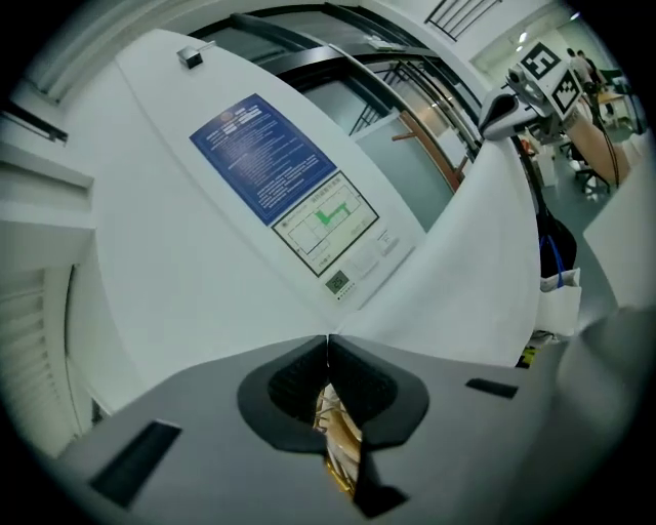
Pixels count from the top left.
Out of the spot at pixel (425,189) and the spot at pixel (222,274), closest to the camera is the spot at pixel (222,274).
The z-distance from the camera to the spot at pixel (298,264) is 46.9 centimetres.
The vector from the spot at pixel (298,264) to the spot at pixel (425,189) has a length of 120.1 centimetres.
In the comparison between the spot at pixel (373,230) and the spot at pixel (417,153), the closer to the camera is the spot at pixel (373,230).
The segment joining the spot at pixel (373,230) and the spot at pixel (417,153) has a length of 109.9 centimetres.
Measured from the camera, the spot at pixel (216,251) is 41.5 centimetres away.
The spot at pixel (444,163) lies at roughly 43.9 centimetres from the camera.
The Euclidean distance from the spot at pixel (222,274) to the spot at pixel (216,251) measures 7.1 centimetres.
